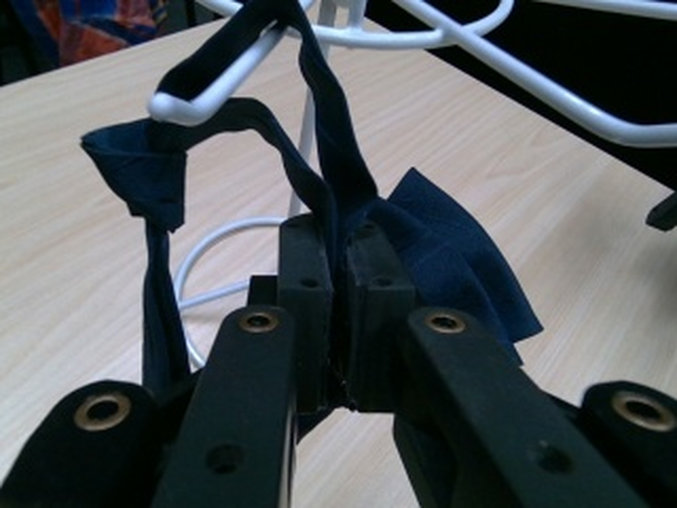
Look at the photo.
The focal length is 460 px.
| camera depth of pixel <58, 41> (centimetres) | 91 |
| farther one between pixel <127, 394> and pixel <604, 195> | pixel <604, 195> |
| camera depth of pixel <477, 202> (centimetres) | 40 |
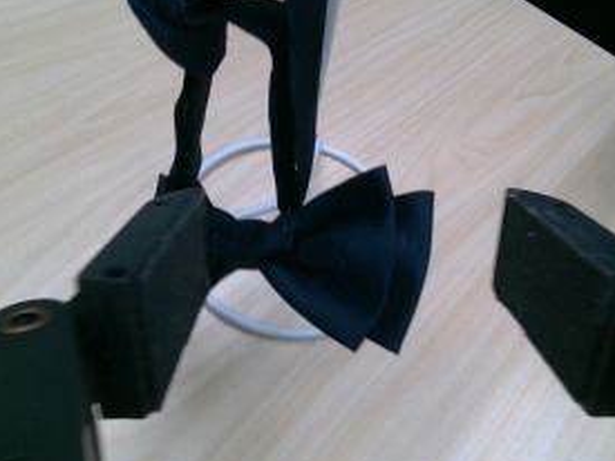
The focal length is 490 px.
| camera depth of pixel <59, 354> (centimetres) | 6 |
| farther one between pixel <45, 424> and pixel <517, 139> | pixel <517, 139> |
| camera depth of pixel <508, 459> (centimetres) | 24 |
